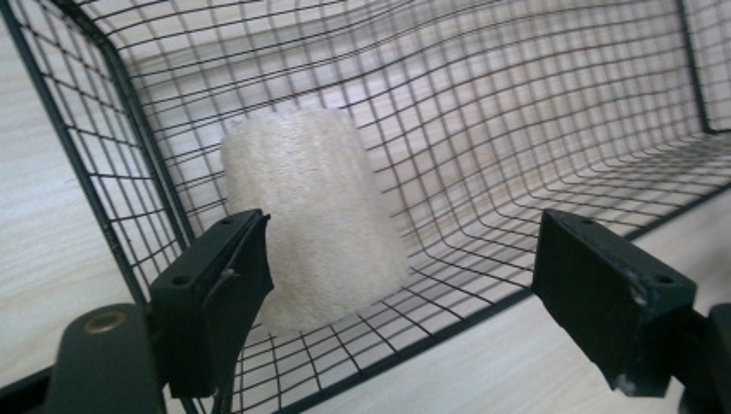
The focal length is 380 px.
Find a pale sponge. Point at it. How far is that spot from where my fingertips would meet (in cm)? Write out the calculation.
Where the fingertips would meet: pixel (397, 232), depth ≈ 11.4 cm
Pale sponge: pixel (295, 163), depth ≈ 13.2 cm
Ahead = object depth - fingertip depth = 13.2 - 11.4 = 1.8 cm
Right of the fingertips ≈ -3.4 cm
Down from the fingertips ≈ -2.3 cm
Straight-line distance = sqrt(ahead^2 + right^2 + down^2) = sqrt(1.8^2 + (-3.4)^2 + (-2.3)^2) = 4.5 cm
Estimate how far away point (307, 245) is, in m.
0.130
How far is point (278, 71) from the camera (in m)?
0.187
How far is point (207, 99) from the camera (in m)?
0.177
